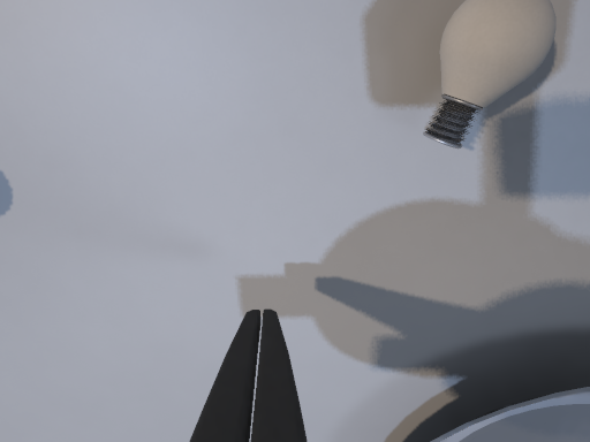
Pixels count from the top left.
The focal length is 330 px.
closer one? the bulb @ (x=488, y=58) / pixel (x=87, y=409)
The bulb @ (x=488, y=58), I think.
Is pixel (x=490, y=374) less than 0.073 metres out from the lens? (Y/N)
N.
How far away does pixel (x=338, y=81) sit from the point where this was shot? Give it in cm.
10.0 centimetres from the camera.
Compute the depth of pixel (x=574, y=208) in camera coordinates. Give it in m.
About 0.122 metres.
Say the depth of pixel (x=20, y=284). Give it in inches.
5.3 inches or so.
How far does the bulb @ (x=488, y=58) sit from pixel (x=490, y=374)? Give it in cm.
The distance is about 15.5 centimetres.
